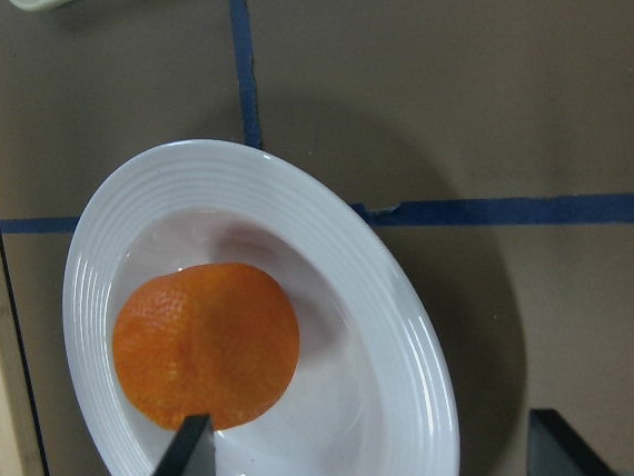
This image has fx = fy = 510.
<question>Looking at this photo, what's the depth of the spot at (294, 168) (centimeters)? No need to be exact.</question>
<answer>19cm</answer>
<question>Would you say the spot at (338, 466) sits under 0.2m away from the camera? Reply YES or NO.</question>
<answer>NO</answer>
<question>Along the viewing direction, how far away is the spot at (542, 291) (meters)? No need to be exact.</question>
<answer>0.19m</answer>
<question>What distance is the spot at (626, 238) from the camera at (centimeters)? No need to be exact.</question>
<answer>17cm</answer>
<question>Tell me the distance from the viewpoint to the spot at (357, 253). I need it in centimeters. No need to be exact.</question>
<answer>19cm</answer>
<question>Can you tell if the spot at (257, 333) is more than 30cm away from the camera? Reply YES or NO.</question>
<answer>NO</answer>
